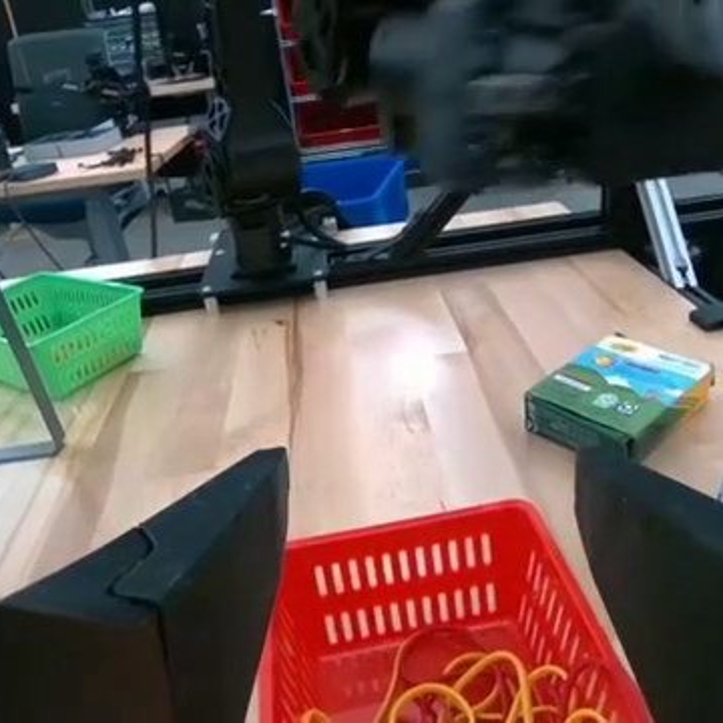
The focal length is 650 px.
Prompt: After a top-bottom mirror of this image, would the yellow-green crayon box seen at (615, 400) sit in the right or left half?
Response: right

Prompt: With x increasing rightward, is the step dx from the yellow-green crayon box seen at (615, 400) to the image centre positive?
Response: no

